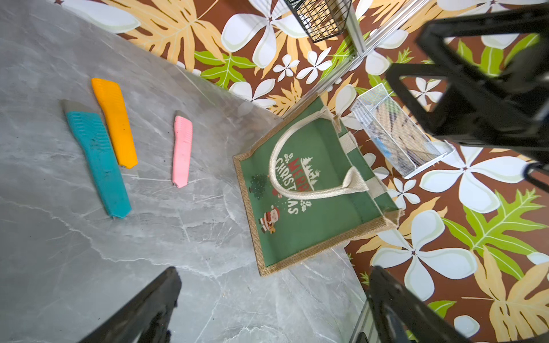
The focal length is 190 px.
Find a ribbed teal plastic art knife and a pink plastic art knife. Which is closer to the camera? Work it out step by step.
Ribbed teal plastic art knife: at (86, 125), depth ≈ 24.7 cm
Pink plastic art knife: at (181, 125), depth ≈ 37.1 cm
Comparison: 24.7 < 37.1
Closer to the camera: ribbed teal plastic art knife
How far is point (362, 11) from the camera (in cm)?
60.1
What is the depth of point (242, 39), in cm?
52.4
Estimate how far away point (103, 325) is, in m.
0.062
